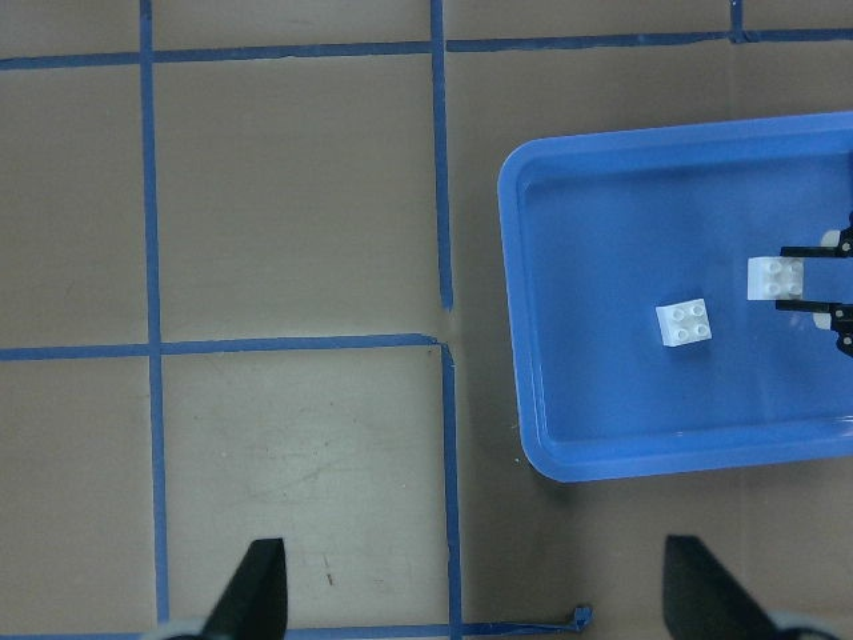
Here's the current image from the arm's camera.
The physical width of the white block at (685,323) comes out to 1.4 inches.
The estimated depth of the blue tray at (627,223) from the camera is 20.0 inches.
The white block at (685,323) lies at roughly 19.2 inches from the camera.
